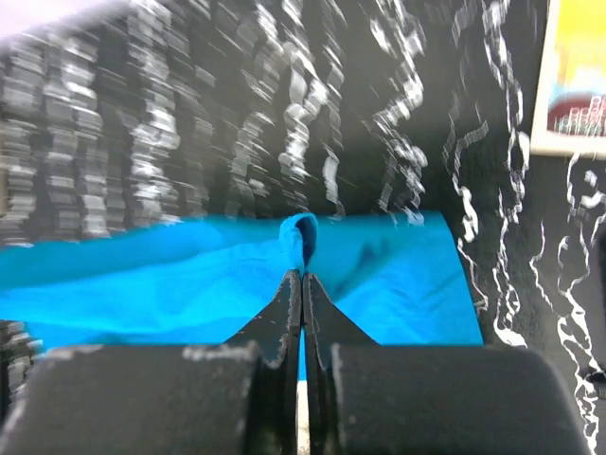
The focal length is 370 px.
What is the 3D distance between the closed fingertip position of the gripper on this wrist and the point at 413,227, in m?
0.27

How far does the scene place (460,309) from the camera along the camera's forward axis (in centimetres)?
37.7

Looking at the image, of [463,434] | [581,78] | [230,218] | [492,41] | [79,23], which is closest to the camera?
[463,434]

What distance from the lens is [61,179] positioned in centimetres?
56.6

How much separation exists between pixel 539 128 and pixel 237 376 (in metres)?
0.40

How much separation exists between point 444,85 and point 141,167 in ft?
1.32

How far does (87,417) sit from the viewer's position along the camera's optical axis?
0.100 feet

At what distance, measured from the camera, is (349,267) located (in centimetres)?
40.2

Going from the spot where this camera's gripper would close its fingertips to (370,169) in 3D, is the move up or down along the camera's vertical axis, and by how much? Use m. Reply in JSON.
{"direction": "up", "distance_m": 0.089}

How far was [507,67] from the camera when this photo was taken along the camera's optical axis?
1.223 ft

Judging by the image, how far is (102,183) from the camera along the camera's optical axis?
0.54 metres

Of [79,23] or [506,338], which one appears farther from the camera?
[79,23]

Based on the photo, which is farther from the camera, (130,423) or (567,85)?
(567,85)

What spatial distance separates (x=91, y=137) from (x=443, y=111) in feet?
1.61

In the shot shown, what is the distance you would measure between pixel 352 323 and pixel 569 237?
0.35 meters

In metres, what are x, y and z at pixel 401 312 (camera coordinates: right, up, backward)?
(0.100, -0.085, -0.392)

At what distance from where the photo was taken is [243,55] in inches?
18.50

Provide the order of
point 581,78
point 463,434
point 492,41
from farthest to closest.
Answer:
point 492,41 → point 581,78 → point 463,434

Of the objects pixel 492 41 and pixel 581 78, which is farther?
pixel 492 41

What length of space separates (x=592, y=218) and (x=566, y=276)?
0.06m

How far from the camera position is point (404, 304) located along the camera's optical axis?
0.39 m

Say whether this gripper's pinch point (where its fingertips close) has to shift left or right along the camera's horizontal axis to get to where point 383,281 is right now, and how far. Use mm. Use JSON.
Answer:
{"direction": "right", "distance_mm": 83}

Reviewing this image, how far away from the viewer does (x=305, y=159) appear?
439 millimetres

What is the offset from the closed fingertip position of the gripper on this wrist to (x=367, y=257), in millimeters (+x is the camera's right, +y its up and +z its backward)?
(68, -8, -253)

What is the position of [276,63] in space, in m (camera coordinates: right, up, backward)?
(-0.037, 0.206, -0.455)

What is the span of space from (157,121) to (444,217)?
0.40 m

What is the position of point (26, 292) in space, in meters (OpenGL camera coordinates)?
(-0.296, -0.064, -0.386)
